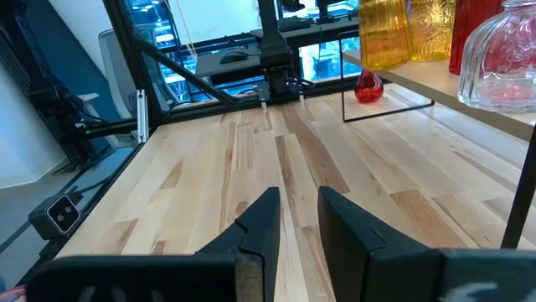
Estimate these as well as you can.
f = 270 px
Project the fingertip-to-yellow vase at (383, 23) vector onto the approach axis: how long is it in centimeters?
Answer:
28.1 cm
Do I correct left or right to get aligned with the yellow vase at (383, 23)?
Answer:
right
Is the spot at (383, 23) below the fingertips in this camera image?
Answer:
no
